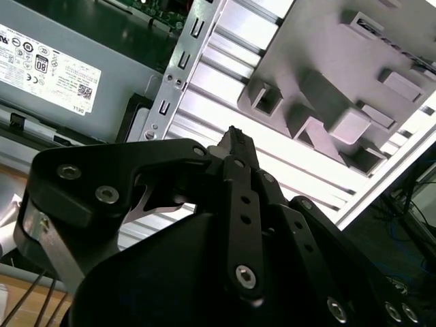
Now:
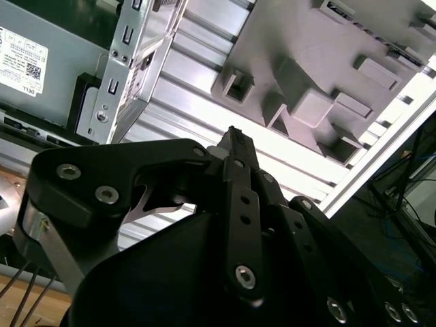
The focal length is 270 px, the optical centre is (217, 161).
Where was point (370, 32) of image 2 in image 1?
[397, 47]
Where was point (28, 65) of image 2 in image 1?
[80, 86]
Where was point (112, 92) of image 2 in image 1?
[163, 112]
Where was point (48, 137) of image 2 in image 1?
hidden
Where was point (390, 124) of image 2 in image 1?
[411, 134]
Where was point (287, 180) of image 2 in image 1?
[305, 187]
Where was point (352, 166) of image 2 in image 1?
[372, 175]
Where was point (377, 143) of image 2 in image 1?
[398, 153]
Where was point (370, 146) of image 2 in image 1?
[390, 156]
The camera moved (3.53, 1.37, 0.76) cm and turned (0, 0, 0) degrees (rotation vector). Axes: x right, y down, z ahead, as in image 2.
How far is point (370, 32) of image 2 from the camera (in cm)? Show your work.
Same point in image 1: (397, 47)
Lens distortion: small
Without the rotation = (397, 47) rotated by (0, 0, 0) degrees = (397, 47)
Disparity in x = 397 - 370 = 27 px
Pixels from centre = 397 - 217 = 180 px
Depth = (focal length · move right - pixels from centre · move ahead) / disparity = (270 · 3.53 - 180 · 0.76) / 27 = (953.1 - 136.8) / 27 = 816.3 / 27 = 30.2 cm
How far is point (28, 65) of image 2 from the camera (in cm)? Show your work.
Same point in image 1: (80, 86)
Lens distortion: small
Without the rotation = (80, 86) rotated by (0, 0, 0) degrees = (80, 86)
Disparity in x = 80 - 28 = 52 px
Pixels from centre = 80 - 217 = -137 px
Depth = (focal length · move right - pixels from centre · move ahead) / disparity = (270 · 3.53 - (-137) · 0.76) / 52 = (953.1 - (-104.12)) / 52 = 1057.22 / 52 = 20.3 cm
